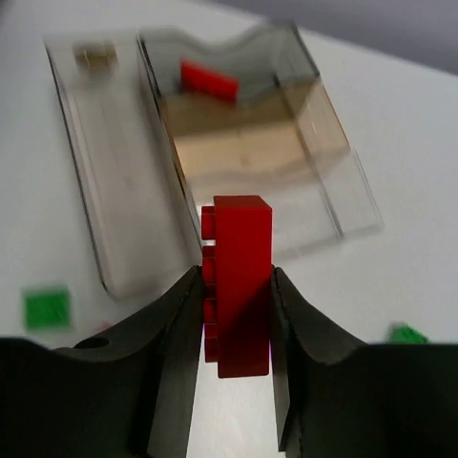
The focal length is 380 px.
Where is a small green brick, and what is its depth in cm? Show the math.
Location: (47, 307)
Opposite edges: (24, 311), (68, 307)
Apparent span = sqrt((68 - 24)**2 + (311 - 307)**2) = 44 px
Physical span ~ 3.5 cm
Distance = focal length * physical span / apparent span = 380 * 3.5 / 44 = 30.2 cm
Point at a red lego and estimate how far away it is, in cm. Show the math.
Location: (199, 78)
Opposite edges: (181, 74), (237, 90)
Apparent span = sqrt((237 - 181)**2 + (90 - 74)**2) = 58 px
Physical span ~ 5.7 cm
Distance = focal length * physical span / apparent span = 380 * 5.7 / 58 = 37.3 cm
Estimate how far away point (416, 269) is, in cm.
39.5
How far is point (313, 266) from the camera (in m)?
0.373
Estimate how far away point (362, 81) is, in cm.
47.0
